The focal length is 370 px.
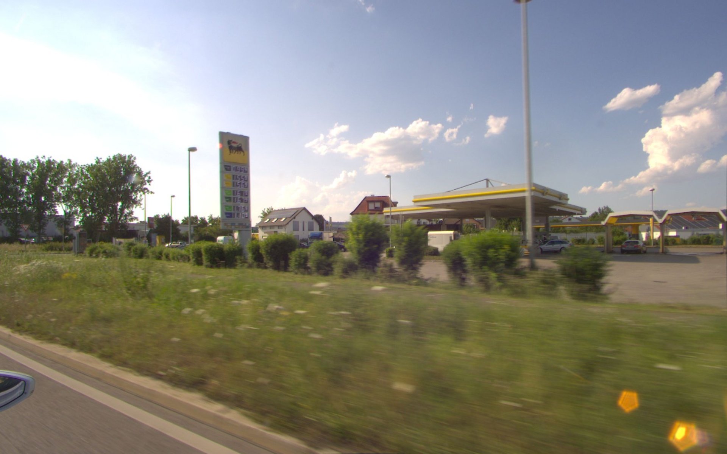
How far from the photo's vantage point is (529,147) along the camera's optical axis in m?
10.0

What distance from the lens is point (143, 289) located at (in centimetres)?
785

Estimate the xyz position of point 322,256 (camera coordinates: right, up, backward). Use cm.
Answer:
(-164, -86, -1449)

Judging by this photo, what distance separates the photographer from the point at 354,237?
44.0 ft

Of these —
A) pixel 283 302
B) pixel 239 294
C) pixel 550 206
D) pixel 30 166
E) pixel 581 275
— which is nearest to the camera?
pixel 283 302

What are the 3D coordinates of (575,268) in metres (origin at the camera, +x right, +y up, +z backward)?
(5.42, -0.85, -9.52)

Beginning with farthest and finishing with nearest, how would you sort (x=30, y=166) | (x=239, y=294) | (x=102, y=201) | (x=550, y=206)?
(x=30, y=166), (x=102, y=201), (x=550, y=206), (x=239, y=294)

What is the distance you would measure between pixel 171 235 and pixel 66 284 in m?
67.5

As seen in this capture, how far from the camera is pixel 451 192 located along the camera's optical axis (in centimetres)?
3365

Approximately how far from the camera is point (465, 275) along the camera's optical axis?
1101 cm

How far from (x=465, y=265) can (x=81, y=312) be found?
8.97 m

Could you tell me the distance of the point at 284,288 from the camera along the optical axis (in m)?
7.85

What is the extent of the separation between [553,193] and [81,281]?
34.2 m

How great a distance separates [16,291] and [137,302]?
15.4 feet

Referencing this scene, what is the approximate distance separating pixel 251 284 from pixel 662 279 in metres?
20.4

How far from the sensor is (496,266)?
973cm

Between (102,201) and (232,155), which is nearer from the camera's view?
(232,155)

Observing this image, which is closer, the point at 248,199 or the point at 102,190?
the point at 248,199

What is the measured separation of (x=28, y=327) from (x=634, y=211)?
4627 cm

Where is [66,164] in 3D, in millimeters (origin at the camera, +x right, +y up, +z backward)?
(-61099, 13673, -76226)

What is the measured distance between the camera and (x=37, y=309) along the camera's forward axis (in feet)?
22.7

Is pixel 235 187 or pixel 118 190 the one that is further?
pixel 118 190

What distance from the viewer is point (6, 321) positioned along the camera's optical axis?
20.7 ft
